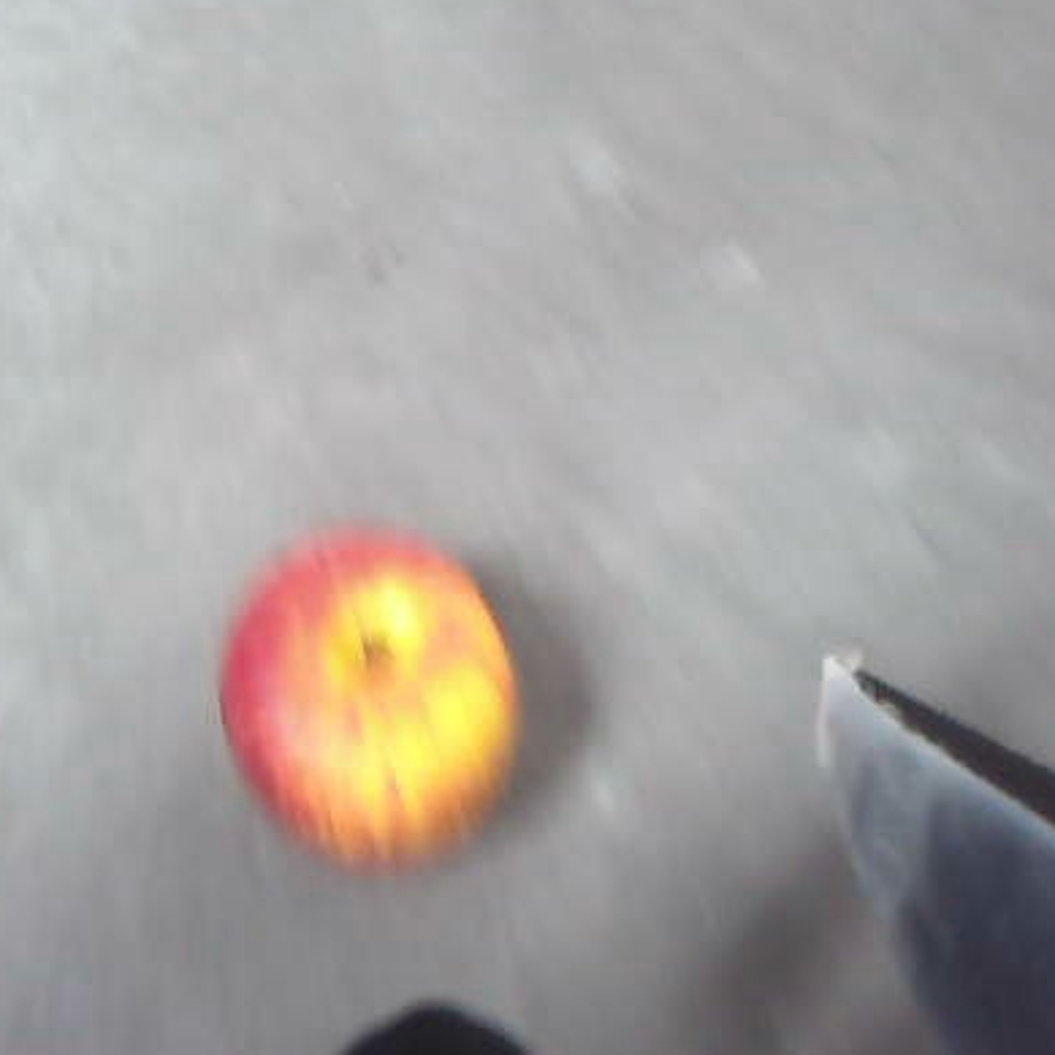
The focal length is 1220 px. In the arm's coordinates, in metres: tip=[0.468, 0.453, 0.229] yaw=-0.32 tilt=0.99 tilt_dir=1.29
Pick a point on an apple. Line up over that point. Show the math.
Apple: at (370, 679)
Spot straight below the gripper: (459, 1042)
Offset right in the image ≈ -0.017 m
Offset up in the image ≈ 0.062 m
Image right, in the arm's axes = (cos(yaw), sin(yaw)) = (cos(-0.32), sin(-0.32)) = (0.949, -0.315)
Image up, in the arm's axes = (-sin(yaw), cos(yaw)) = (0.315, 0.949)
Move = offset right × image right + offset up × image up = -0.017 × (0.949, -0.315) + 0.062 × (0.315, 0.949) = (0.003, 0.064) m
New position = tip + move = (0.468, 0.453) + (0.003, 0.064) = (0.471, 0.517) m
Length of the move = √(0.003² + 0.064²) = 0.064 m
Already lined up (within 0.02 m)? 0.064 ≥ 0.02, so no
